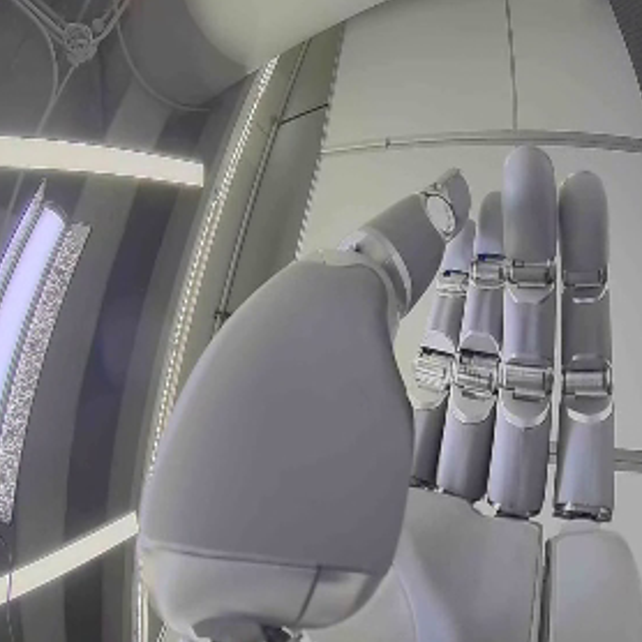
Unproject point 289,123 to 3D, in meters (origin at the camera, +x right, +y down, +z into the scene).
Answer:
(-0.218, -0.967, 1.812)

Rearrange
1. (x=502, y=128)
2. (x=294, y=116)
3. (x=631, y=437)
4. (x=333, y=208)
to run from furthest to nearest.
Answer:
(x=294, y=116) → (x=333, y=208) → (x=502, y=128) → (x=631, y=437)

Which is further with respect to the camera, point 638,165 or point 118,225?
point 118,225

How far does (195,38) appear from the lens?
143.7 cm

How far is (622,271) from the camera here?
2.197 feet

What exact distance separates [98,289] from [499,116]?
203.1 centimetres

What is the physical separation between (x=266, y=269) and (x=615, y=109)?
5.444 ft

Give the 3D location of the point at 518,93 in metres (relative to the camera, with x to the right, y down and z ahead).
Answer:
(0.729, -0.705, 0.922)

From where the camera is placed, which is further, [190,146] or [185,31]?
[190,146]

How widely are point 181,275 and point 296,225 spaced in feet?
2.023

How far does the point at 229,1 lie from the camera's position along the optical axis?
1.227 meters

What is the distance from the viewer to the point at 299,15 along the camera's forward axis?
119.1 centimetres

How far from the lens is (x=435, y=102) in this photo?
3.721ft

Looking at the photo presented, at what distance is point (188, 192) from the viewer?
65.75 inches

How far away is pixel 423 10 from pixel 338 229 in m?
1.075

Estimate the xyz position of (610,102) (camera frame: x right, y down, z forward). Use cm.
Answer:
(100.8, -63.5, 70.1)

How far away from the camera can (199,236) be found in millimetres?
1529

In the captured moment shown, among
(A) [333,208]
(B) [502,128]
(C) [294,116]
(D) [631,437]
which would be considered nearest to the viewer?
(D) [631,437]

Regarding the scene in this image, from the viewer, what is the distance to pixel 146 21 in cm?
140.7

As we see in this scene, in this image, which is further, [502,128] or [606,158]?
[502,128]

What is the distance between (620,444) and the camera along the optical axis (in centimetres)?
61.1

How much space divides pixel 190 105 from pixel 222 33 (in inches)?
22.20

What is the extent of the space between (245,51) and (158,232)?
0.949 metres
